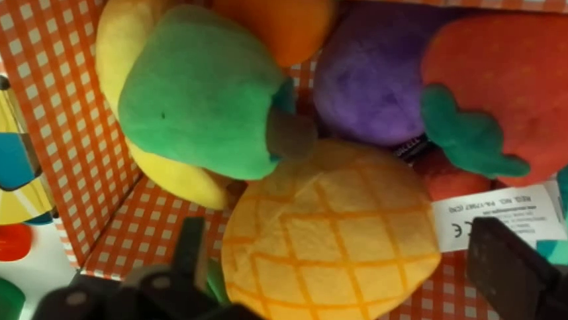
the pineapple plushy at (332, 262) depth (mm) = 190
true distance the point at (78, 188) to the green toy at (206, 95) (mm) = 124
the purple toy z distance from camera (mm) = 201
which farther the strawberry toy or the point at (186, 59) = point at (186, 59)
